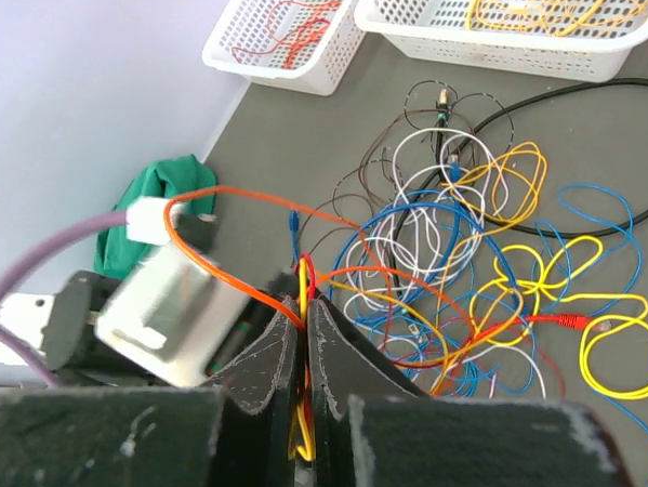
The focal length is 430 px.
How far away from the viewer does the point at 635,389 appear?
0.38 meters

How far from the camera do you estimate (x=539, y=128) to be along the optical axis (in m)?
0.50

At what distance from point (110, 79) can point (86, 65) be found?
0.137 ft

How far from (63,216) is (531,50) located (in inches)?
29.05

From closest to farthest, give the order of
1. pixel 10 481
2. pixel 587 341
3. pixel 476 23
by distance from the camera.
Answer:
pixel 10 481 → pixel 587 341 → pixel 476 23

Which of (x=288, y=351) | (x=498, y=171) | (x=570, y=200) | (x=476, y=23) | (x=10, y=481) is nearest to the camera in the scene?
(x=10, y=481)

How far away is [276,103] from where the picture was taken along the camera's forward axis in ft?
2.45

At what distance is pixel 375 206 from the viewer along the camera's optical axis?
1.891 feet

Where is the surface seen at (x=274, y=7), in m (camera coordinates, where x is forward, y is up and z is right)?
(0.780, 0.435, -0.092)

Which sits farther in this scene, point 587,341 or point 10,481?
point 587,341

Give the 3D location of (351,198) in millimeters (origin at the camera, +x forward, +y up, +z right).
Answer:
(600, 63, 38)

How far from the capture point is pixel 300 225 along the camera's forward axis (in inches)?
24.74

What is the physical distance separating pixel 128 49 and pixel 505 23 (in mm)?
580

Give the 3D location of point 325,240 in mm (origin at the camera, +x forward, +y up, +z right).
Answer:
(598, 4, 1)

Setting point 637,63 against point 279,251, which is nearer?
point 637,63

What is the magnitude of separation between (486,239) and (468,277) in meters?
0.05

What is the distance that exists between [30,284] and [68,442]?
842mm

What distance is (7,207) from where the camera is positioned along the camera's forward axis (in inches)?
25.57

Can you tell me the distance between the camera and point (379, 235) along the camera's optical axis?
0.55 meters

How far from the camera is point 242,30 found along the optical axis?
75.6 centimetres

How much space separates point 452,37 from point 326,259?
310 millimetres

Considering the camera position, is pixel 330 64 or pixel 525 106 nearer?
pixel 525 106

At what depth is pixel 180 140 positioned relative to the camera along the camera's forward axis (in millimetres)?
821
